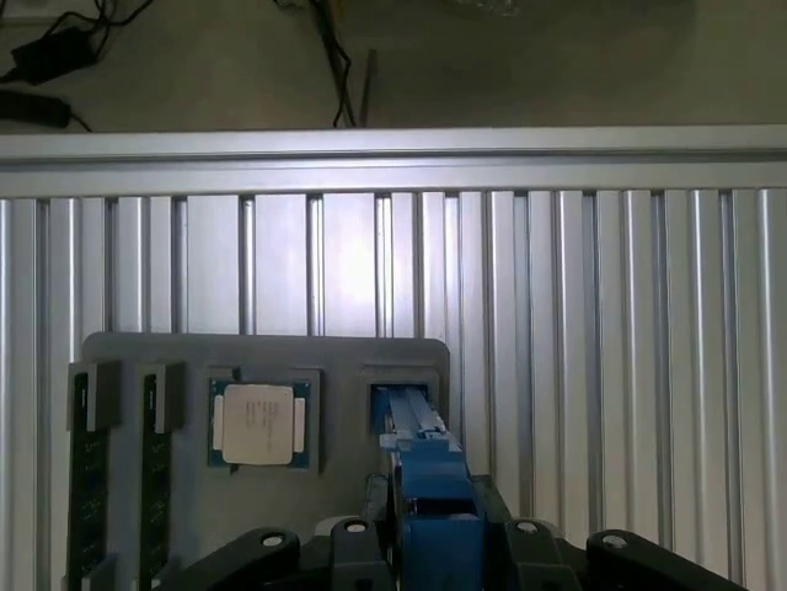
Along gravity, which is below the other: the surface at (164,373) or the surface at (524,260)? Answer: surface at (524,260)
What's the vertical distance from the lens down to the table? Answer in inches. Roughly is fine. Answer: 11
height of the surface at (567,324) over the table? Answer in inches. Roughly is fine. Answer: 0
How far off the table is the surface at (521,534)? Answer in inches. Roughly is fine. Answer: 7
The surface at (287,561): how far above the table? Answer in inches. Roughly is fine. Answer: 7
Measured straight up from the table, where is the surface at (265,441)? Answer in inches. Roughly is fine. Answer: 1
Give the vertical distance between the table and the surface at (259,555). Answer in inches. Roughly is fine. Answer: 8
